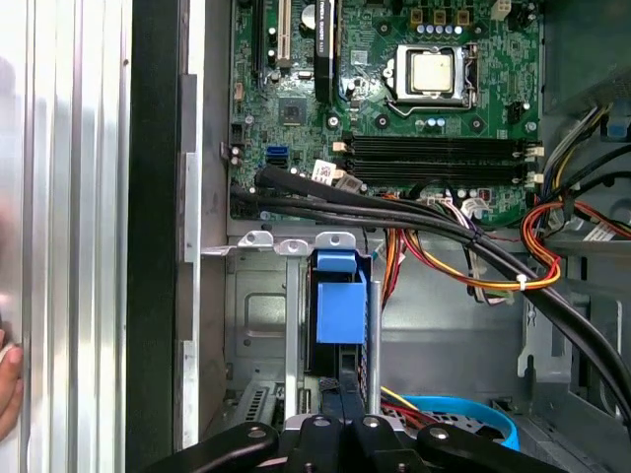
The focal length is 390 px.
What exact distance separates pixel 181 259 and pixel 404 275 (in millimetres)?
213

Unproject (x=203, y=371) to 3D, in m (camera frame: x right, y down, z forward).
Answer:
(-0.071, 0.083, 0.246)

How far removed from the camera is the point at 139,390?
0.493 feet

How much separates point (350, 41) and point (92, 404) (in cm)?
36.9

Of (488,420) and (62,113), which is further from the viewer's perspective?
(62,113)

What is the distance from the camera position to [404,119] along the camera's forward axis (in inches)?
12.05

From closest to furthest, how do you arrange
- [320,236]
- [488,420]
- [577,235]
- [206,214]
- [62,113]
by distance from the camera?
1. [320,236]
2. [488,420]
3. [206,214]
4. [577,235]
5. [62,113]

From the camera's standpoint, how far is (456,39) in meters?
0.306

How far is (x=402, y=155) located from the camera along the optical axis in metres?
0.302

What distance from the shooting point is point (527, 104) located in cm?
29.8

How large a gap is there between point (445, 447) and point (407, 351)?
23.0cm

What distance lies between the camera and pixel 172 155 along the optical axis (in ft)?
0.496

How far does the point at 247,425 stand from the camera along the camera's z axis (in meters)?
0.106

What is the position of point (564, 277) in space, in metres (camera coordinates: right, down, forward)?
(0.176, 0.025, 0.273)

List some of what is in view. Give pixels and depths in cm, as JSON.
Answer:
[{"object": "disk", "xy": [339, 305], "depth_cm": 16.6}]

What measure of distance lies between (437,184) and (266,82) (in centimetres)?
15.5

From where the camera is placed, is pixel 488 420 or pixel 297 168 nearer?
pixel 488 420

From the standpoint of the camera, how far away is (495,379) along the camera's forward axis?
12.71 inches
